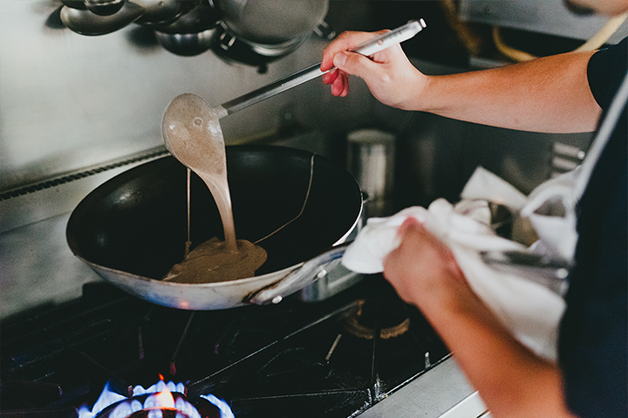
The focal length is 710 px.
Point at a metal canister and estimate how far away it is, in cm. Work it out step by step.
Pixel: (372, 167)
Edges: (367, 129), (380, 215)
Size in the image = √((380 - 367)² + (215 - 129)²) = 87 px
Actual size ≈ 13.9 cm
Depth = focal length × actual size / size in the image = 710 × 13.9 / 87 = 113.4 cm
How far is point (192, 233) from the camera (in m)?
0.918
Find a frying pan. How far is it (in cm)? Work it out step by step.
Pixel: (260, 202)
Edges: (69, 242), (359, 210)
Size in the image = √((359 - 69)² + (242 - 210)²) = 292 px
Actual size ≈ 36.3 cm
Depth = focal length × actual size / size in the image = 710 × 36.3 / 292 = 88.3 cm
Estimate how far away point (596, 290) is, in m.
0.516
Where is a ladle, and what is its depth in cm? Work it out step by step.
Pixel: (206, 129)
Edges: (180, 161), (423, 22)
Size in the image = √((423 - 180)² + (161 - 22)²) = 280 px
Actual size ≈ 32.9 cm
Depth = focal length × actual size / size in the image = 710 × 32.9 / 280 = 83.4 cm
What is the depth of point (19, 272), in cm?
85.8
